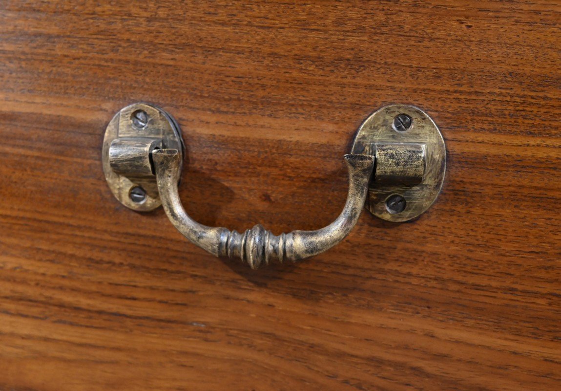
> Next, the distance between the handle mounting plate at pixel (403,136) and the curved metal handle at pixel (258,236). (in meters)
~0.072 meters
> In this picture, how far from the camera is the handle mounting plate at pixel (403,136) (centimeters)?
About 28.6 centimeters from the camera.
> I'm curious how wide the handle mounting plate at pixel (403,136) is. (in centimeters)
Looks like 3.8 centimeters.
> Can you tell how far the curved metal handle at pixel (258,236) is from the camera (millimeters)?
Close to 278 millimeters.
